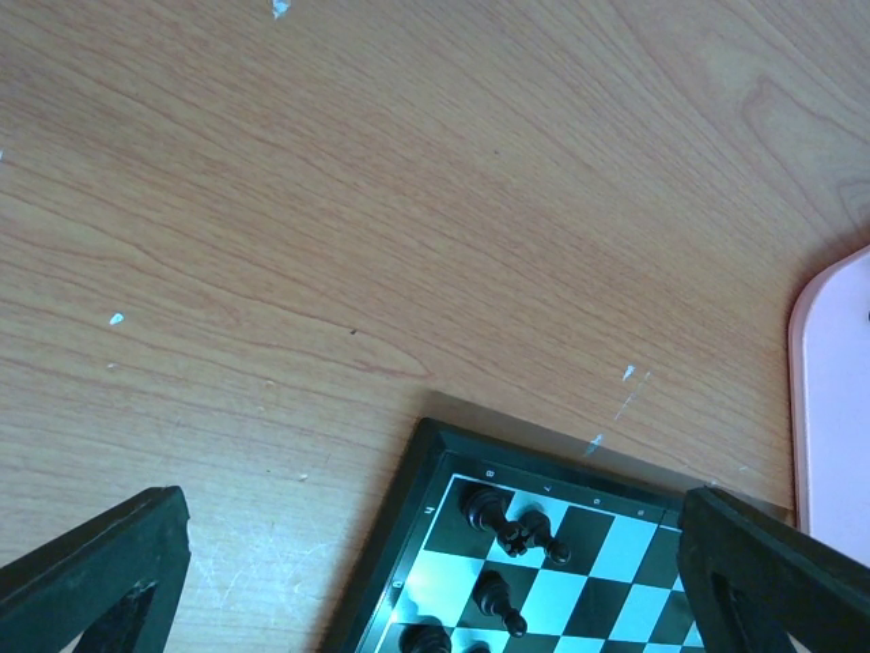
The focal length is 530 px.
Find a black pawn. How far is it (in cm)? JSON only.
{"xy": [553, 551], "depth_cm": 21.1}
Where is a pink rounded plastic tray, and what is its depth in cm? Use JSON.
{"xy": [829, 333], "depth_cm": 31.0}
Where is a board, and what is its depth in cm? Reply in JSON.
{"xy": [615, 599], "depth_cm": 26.2}
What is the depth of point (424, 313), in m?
0.202
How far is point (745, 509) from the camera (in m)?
0.080
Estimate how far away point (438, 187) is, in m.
0.193
